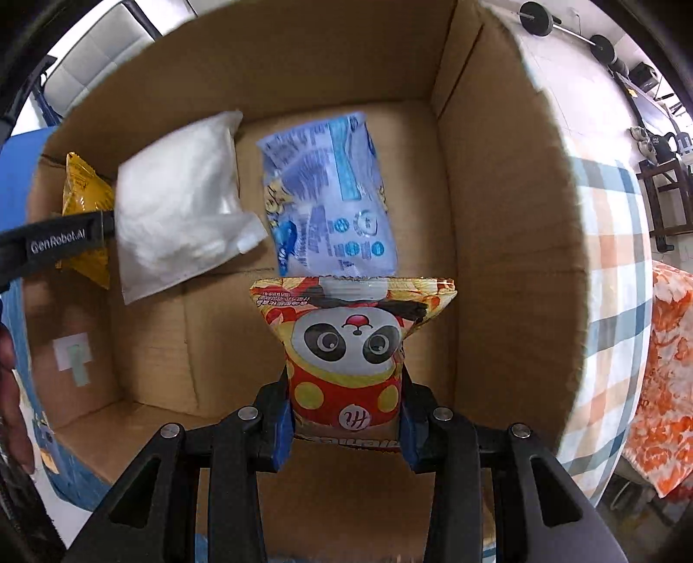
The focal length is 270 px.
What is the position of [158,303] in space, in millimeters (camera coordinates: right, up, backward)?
(-150, -8, -179)

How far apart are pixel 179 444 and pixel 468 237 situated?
154 mm

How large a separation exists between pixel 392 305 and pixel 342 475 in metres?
0.104

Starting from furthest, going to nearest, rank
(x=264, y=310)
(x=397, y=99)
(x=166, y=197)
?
(x=397, y=99), (x=166, y=197), (x=264, y=310)

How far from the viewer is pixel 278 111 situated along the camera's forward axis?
0.503ft

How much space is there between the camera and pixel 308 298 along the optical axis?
3.90 inches

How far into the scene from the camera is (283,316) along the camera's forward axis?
9.4cm

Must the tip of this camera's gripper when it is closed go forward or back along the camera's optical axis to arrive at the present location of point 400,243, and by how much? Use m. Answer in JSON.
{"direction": "forward", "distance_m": 0.028}

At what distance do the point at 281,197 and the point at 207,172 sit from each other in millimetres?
44

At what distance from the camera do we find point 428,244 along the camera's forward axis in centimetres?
15.6

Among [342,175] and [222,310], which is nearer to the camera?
[342,175]

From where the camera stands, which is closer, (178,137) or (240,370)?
(178,137)

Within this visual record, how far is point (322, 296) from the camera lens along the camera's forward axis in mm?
99

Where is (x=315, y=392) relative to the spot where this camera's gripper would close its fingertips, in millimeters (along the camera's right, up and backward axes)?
(-11, 4, 46)

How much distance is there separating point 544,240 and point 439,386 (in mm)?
121

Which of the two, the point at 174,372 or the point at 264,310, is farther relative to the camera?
the point at 174,372

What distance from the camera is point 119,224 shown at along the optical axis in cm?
12.1

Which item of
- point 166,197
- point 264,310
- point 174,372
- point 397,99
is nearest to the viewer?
point 264,310

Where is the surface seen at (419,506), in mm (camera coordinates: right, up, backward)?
(36, -102, -94)

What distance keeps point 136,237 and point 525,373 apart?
212mm

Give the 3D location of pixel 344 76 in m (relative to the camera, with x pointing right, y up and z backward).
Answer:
(0.000, 0.132, -0.123)

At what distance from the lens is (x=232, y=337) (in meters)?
0.174

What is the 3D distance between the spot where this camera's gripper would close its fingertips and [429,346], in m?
0.060

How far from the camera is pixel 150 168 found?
4.71 inches

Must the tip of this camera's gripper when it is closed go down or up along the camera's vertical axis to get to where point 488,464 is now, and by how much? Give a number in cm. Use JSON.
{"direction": "down", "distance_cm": 1.8}

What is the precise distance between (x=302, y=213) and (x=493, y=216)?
9.0cm

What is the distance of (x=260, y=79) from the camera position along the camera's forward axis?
4.62 inches
